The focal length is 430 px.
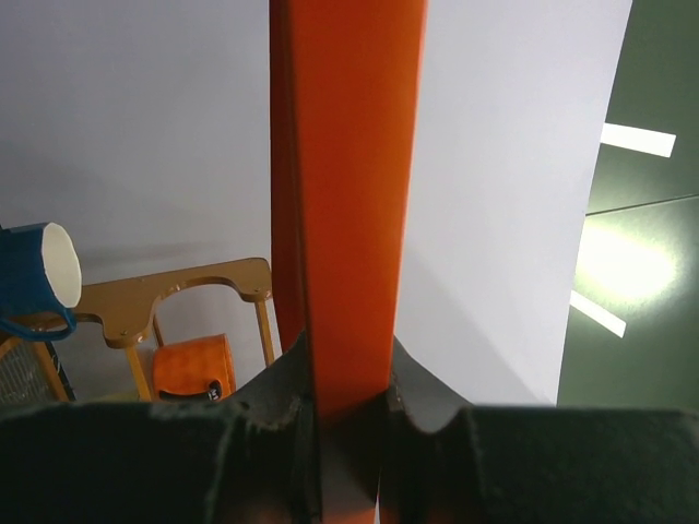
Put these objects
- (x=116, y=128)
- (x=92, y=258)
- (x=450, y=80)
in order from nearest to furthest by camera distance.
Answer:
(x=116, y=128), (x=92, y=258), (x=450, y=80)

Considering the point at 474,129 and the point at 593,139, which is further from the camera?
the point at 593,139

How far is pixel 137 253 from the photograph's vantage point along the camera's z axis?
581 millimetres

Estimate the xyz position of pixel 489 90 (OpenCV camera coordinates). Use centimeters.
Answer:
(20.3, -26.4, 63.5)

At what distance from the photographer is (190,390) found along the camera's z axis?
0.479 metres

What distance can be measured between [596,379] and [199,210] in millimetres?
1042

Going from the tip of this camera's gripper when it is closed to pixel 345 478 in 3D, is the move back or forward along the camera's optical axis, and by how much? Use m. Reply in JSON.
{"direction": "back", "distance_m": 0.057}

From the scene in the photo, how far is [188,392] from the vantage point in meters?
0.479

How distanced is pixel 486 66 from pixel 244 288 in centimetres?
46.8

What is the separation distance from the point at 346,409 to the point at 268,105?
1.757 ft

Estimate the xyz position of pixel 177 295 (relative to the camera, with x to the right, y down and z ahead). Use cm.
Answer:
(-25.3, 4.1, 61.3)

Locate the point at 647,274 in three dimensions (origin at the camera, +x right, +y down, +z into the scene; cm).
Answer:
(67.9, 1.8, 98.0)

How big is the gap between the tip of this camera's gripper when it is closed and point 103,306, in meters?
0.415

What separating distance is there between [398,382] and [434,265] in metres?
0.660

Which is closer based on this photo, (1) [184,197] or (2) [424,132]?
(1) [184,197]

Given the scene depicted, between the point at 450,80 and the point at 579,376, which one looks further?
the point at 579,376

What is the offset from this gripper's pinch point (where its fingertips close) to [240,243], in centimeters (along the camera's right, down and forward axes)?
(-16.1, -5.2, 46.7)

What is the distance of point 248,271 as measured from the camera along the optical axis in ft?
1.724

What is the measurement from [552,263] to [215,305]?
609 mm

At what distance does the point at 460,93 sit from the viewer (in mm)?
623

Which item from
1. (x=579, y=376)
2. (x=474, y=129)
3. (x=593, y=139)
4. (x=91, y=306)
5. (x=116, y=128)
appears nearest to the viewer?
(x=91, y=306)

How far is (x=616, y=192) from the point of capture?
83.8cm

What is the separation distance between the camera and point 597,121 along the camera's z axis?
0.713 metres

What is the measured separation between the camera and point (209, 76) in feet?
1.712

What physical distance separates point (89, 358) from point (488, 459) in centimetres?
71.4

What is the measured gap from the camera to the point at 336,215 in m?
0.065

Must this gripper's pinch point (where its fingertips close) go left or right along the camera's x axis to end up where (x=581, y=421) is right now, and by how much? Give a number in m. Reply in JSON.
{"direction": "right", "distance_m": 0.019}
